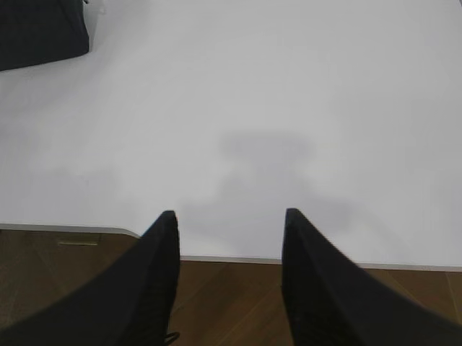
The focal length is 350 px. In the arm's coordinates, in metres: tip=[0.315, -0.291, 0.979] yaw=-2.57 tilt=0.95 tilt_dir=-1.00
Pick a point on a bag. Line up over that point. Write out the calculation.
Bag: at (42, 32)
Spot straight below the gripper: (227, 314)
Gap right in the picture ≈ -0.224 m
Gap up in the picture ≈ 0.324 m
Picture right, in the arm's axes = (cos(yaw), sin(yaw)) = (cos(-2.57), sin(-2.57)) = (-0.841, -0.541)
Picture up, in the arm's axes = (-sin(yaw), cos(yaw)) = (0.541, -0.841)
Move = gap right × picture right + gap up × picture up = -0.224 × (-0.841, -0.541) + 0.324 × (0.541, -0.841) = (0.364, -0.151) m
New position = tip + move = (0.315, -0.291) + (0.364, -0.151) = (0.679, -0.442) m
Length of the move = √(0.364² + (-0.151)²) = 0.394 m
Lined up already (within 0.02 m)? 0.394 ≥ 0.02, so no
